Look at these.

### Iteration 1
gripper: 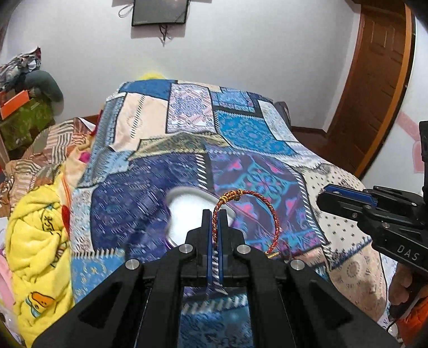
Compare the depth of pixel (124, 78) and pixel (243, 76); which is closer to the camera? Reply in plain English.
I'd say pixel (124, 78).

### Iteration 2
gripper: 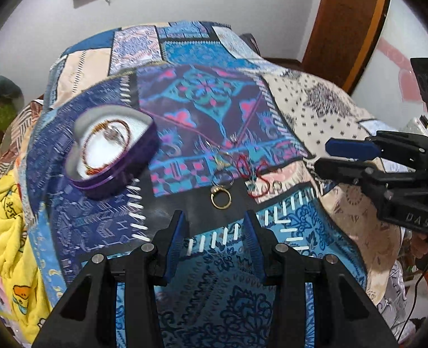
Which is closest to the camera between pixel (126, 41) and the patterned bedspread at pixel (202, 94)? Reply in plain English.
Closer: the patterned bedspread at pixel (202, 94)
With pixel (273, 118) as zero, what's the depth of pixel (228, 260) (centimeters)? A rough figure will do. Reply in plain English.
Estimated -11 centimeters.
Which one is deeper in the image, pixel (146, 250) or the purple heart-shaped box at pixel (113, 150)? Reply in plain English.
I'd go with the purple heart-shaped box at pixel (113, 150).
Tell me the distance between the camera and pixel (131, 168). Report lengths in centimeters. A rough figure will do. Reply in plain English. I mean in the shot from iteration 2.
15 centimeters or so.
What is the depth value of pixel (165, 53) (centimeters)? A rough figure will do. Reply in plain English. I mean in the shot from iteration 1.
106 centimeters from the camera.

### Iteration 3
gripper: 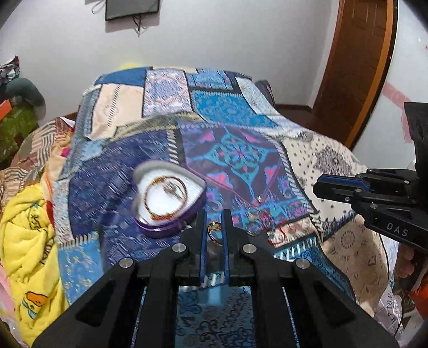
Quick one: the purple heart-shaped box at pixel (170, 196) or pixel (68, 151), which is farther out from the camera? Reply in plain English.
Pixel (68, 151) sits farther back.
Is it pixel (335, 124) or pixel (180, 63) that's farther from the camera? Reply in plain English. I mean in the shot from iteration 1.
I'd go with pixel (335, 124).
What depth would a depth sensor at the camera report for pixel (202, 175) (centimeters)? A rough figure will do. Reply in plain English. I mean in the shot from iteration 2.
Close to 17 centimeters.
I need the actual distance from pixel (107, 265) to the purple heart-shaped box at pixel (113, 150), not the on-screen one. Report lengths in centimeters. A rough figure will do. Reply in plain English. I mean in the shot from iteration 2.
They're about 11 centimeters apart.
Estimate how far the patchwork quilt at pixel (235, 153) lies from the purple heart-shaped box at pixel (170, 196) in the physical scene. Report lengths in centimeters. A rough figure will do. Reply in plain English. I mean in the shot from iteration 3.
14 centimeters
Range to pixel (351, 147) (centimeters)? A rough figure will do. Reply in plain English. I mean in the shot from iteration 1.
Approximately 152 centimeters.
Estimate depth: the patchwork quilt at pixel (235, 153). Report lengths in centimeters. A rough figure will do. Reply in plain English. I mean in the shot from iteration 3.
29 centimeters or so.
